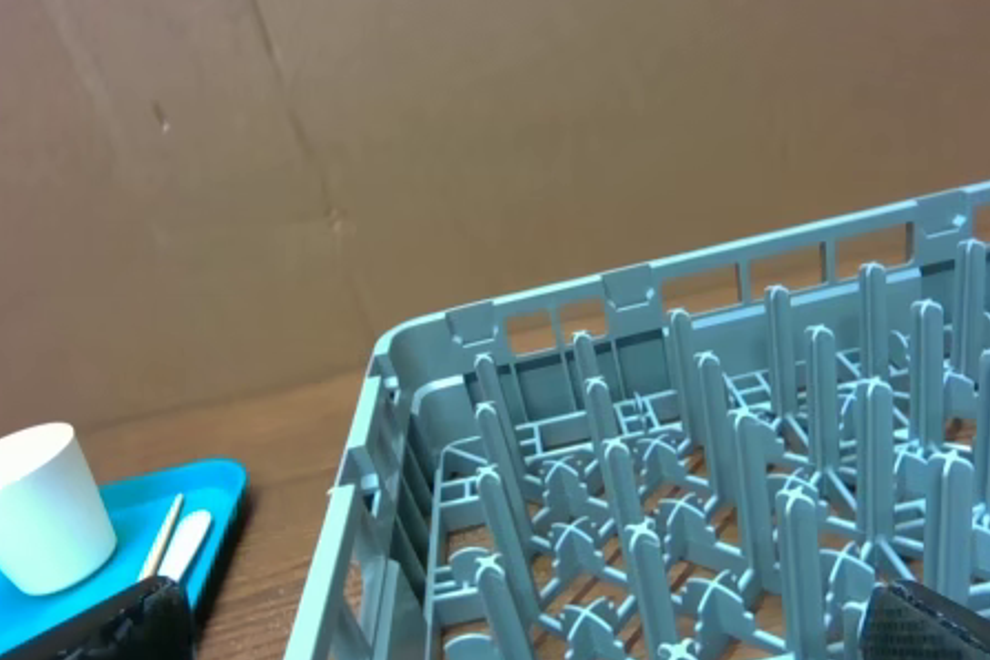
Would the cup seen at column 18, row 490 remain out ahead of the end effector after it moves 50 cm forward? Return a boolean.
false
Horizontal alignment with the cup seen at column 18, row 490 requires moving which way, left or right? Reply in plain English.
For alignment with the cup seen at column 18, row 490, the direction of travel is left.
